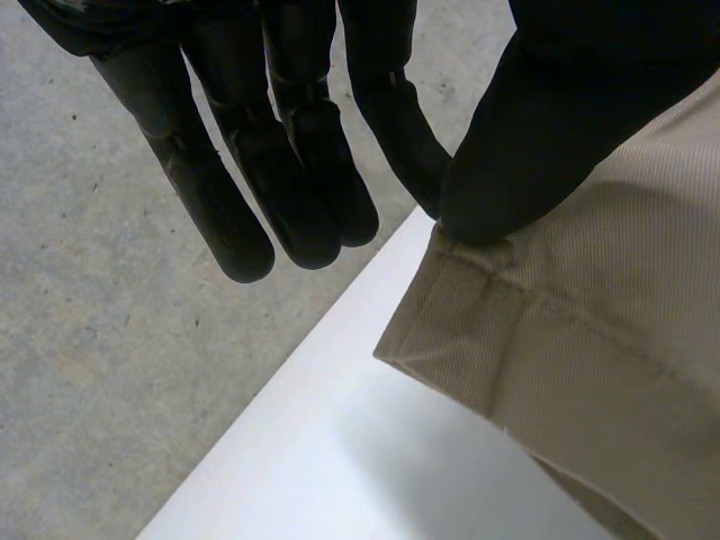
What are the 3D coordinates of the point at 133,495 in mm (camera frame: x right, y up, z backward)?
(-228, -222, -437)

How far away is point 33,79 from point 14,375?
10.81 inches

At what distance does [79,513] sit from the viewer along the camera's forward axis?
16.56 inches

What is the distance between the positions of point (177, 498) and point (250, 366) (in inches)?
5.61

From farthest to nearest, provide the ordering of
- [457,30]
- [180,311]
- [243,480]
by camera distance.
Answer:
[457,30] → [180,311] → [243,480]

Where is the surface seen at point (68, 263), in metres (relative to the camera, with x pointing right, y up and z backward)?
(-0.279, 0.009, -0.417)

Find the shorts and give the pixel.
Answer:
(596,339)

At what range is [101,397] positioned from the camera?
42.7 cm

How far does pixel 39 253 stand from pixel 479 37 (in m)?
0.58

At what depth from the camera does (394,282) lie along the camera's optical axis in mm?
430

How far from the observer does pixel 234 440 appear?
0.43 m

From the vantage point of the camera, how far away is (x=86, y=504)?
42.3 cm

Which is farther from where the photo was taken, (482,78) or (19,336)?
(482,78)

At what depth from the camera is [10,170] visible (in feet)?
1.31

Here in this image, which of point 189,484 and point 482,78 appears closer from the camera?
point 189,484

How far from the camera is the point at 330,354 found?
0.41 m

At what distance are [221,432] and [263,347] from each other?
99 millimetres

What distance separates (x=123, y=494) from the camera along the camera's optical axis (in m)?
0.43
